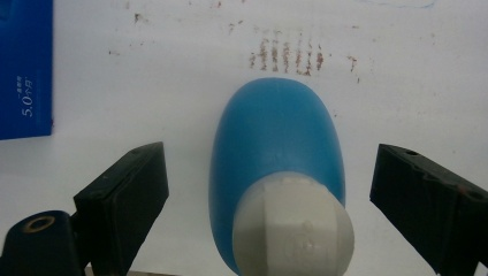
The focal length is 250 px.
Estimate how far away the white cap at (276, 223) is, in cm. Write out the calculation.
Real span ≈ 3.0 cm
Edge pixels: (234, 223), (351, 223)
Apparent span = 351 - 234 = 117 px
Depth = focal length × real span / apparent span = 250 × 3.0 / 117 = 6.4 cm
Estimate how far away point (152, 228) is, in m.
0.258
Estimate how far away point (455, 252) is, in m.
0.064
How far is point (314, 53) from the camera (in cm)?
24.5
